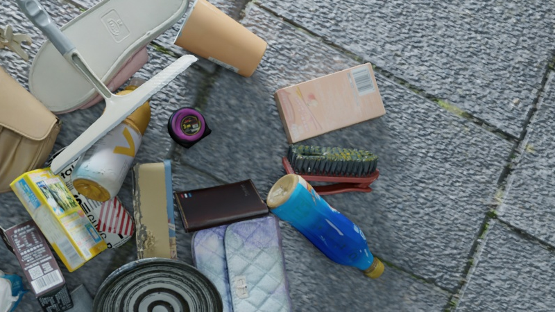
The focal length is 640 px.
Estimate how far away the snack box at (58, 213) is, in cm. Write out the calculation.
Endpoints: (28, 172), (89, 260)
Real size ≈ 14.5 cm
Apparent size = √((89 − 28)² + (260 − 172)²) = 107 px
Depth = focal length × real size ÷ apparent size = 640 × 14.5 ÷ 107 = 86.7 cm
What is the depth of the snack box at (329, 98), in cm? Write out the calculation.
Endpoints: (280, 118), (378, 87)
Real size ≈ 15.8 cm
Apparent size = √((378 − 280)² + (118 − 87)²) = 103 px
Depth = focal length × real size ÷ apparent size = 640 × 15.8 ÷ 103 = 98.2 cm
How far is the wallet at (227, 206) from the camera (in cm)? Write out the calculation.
Endpoints: (179, 213), (260, 195)
Real size ≈ 12.0 cm
Apparent size = √((260 − 179)² + (213 − 195)²) = 83 px
Depth = focal length × real size ÷ apparent size = 640 × 12.0 ÷ 83 = 92.5 cm
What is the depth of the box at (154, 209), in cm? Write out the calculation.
Endpoints: (150, 163), (157, 257)
Real size ≈ 13.4 cm
Apparent size = √((157 − 150)² + (257 − 163)²) = 94 px
Depth = focal length × real size ÷ apparent size = 640 × 13.4 ÷ 94 = 91.2 cm
